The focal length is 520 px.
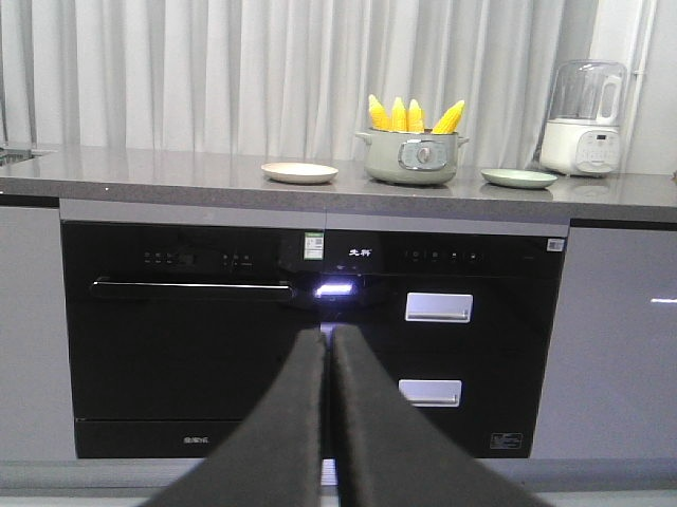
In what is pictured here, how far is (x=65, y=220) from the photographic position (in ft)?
3.760

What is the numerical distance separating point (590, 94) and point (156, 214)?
53.86 inches

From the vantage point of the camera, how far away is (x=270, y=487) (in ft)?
0.204

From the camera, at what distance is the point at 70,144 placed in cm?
175.0

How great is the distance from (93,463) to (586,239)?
1325mm

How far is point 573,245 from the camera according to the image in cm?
126.7

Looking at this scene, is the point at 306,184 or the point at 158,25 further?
the point at 158,25

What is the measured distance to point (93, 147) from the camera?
173.6 centimetres

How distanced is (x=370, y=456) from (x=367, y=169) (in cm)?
131.1

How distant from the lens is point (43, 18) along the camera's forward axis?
5.284 ft

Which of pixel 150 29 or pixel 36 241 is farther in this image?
pixel 150 29

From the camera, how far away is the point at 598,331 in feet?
4.381

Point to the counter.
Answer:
(160, 169)

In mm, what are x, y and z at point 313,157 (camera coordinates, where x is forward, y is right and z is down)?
(1786, -47, -254)

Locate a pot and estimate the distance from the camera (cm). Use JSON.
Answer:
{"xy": [414, 160], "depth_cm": 126.5}

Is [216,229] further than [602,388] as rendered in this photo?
No

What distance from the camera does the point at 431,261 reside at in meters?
1.254

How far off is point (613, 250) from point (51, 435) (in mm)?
1430

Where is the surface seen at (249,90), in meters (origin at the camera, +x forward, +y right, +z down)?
(1.714, -0.255, -0.465)
